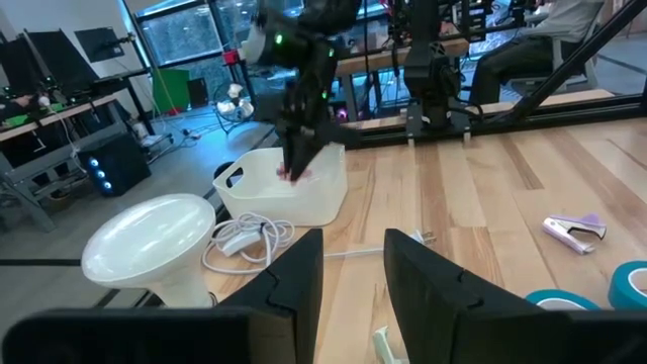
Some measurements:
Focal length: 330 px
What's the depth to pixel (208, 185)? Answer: Close to 273.5 cm.
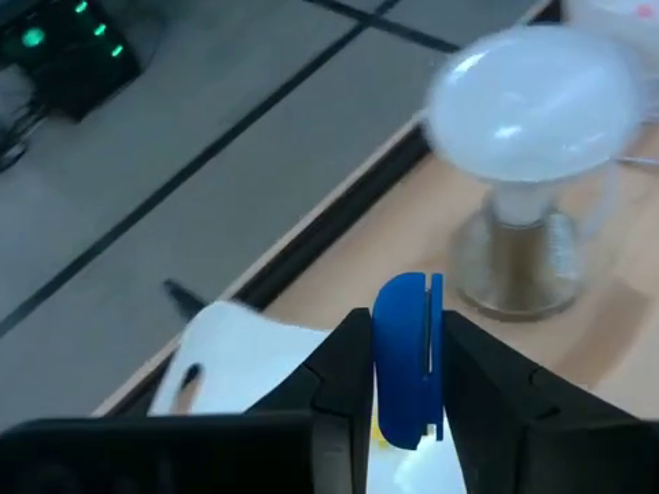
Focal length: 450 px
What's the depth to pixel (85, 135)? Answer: Close to 235.1 cm.
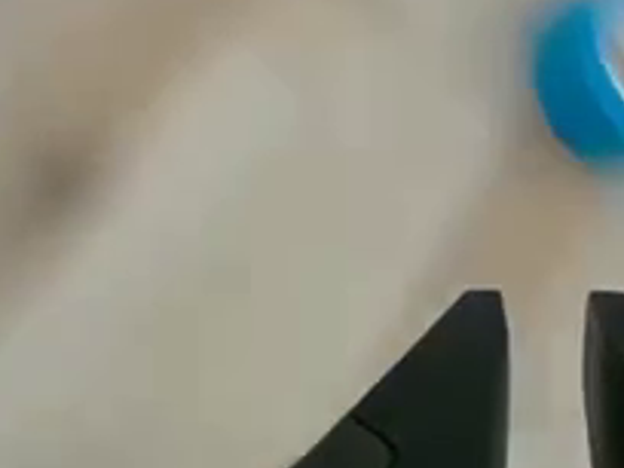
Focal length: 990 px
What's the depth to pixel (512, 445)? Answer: Close to 29.6 cm.
